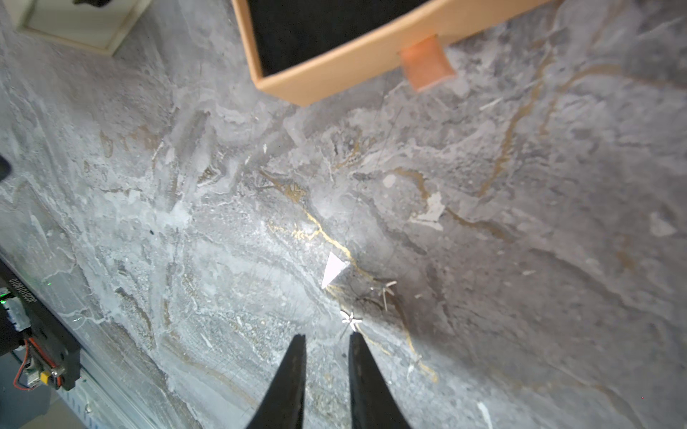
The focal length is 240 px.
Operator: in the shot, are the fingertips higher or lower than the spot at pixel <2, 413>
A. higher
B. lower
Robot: A
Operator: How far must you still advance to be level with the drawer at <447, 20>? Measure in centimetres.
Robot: 1.0 cm
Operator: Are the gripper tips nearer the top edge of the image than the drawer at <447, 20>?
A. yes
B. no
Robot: B
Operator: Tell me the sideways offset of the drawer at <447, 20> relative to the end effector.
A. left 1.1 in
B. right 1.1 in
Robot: B
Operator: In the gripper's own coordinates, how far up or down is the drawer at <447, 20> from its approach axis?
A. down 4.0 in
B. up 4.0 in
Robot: B
